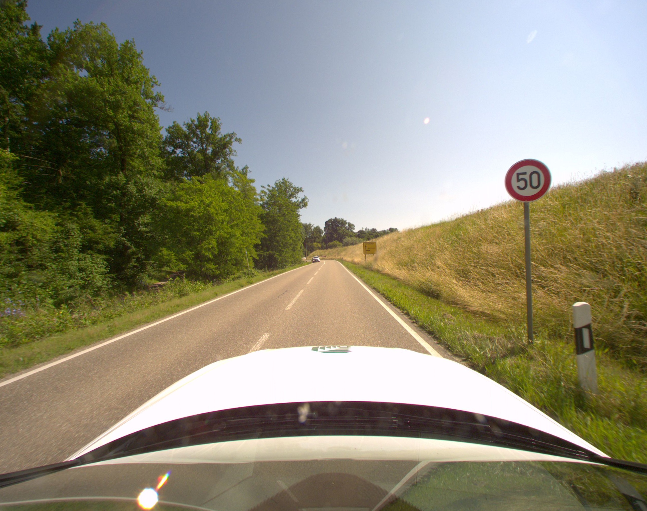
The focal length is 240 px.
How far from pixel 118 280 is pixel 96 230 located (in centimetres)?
529

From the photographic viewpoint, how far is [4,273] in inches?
452

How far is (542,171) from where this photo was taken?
359 cm

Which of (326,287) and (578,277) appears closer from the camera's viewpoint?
(578,277)

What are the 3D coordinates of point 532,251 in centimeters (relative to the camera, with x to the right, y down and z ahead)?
(597, -7, 707)

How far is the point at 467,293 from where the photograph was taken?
6215mm

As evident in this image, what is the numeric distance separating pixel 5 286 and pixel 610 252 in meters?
23.8

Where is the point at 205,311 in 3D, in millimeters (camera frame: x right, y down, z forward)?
(-3396, 1577, 6718)

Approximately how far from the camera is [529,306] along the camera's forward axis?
16.4 ft

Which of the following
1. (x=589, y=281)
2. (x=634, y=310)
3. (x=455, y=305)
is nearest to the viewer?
(x=634, y=310)

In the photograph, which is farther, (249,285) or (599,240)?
(249,285)

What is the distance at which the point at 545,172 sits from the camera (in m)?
3.46

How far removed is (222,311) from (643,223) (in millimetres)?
10457

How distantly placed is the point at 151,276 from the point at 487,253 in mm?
37615

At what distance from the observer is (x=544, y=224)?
836cm

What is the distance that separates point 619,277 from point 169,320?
954 cm

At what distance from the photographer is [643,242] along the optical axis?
16.1 feet

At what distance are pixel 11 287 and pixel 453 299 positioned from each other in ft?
67.5

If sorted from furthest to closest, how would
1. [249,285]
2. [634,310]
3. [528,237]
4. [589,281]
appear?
[249,285]
[528,237]
[589,281]
[634,310]

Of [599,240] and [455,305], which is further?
[455,305]

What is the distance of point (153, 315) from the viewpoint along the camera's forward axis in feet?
19.8

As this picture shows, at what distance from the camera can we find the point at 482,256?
9066 mm

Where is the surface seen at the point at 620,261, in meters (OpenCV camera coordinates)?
(5.65, 0.15, 4.68)
